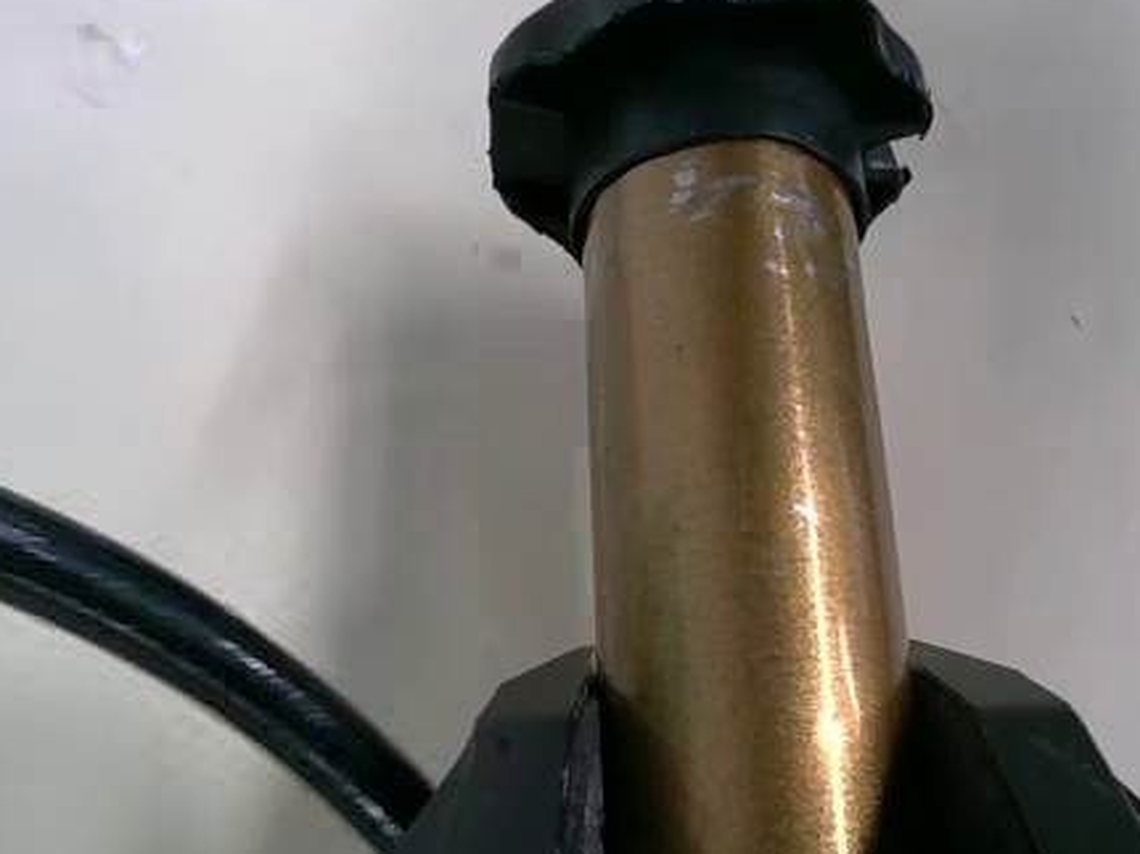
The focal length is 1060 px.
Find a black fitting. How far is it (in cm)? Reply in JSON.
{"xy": [715, 43], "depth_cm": 9.0}
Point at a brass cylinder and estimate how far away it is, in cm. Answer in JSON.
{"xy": [749, 627], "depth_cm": 7.9}
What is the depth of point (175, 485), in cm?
12.7
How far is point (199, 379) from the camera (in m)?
0.13
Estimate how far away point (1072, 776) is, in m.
0.07
